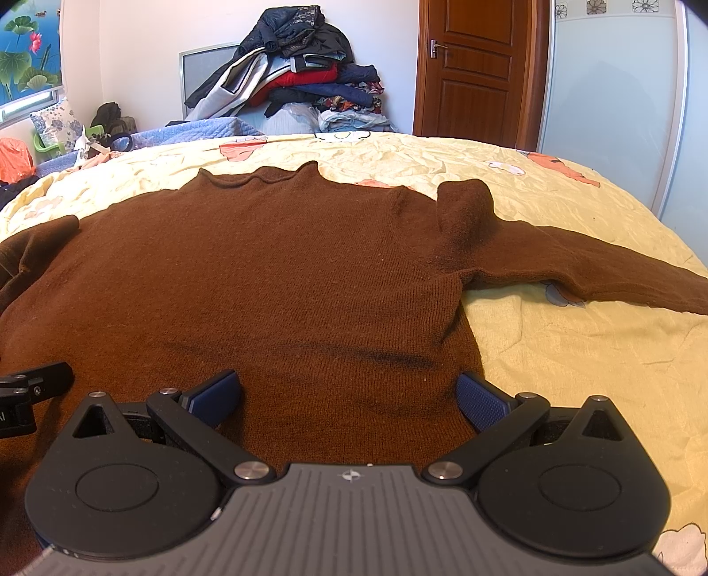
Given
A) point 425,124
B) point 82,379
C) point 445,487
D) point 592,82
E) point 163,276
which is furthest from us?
point 425,124

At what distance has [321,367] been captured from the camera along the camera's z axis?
0.15 m

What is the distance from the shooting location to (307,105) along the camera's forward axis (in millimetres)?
1709

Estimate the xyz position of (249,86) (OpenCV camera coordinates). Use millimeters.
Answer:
(-552, -1154, 1480)

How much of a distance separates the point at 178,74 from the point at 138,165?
2.28 meters

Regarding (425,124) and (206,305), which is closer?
(206,305)

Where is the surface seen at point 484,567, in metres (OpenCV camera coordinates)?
(0.019, 0.038, 0.032)

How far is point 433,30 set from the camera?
1.69 m

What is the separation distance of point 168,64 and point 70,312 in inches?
109.29

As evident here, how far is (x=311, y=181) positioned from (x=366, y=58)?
7.095 ft

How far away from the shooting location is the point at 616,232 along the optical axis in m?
0.29

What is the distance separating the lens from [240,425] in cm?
12.8

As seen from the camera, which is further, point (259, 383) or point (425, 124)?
point (425, 124)

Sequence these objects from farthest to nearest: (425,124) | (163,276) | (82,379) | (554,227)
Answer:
(425,124) > (554,227) > (163,276) > (82,379)

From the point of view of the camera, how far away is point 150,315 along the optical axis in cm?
18.0

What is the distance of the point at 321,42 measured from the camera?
1.47m

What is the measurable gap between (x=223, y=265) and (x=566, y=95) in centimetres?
135.4

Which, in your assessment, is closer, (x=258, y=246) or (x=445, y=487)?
(x=445, y=487)

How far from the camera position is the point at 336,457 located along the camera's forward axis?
0.389ft

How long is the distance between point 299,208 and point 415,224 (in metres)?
0.11

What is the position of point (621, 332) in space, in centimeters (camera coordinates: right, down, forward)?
(18.2, 2.3, 16.5)

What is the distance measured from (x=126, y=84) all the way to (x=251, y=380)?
313.9 cm

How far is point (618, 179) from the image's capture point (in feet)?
2.25
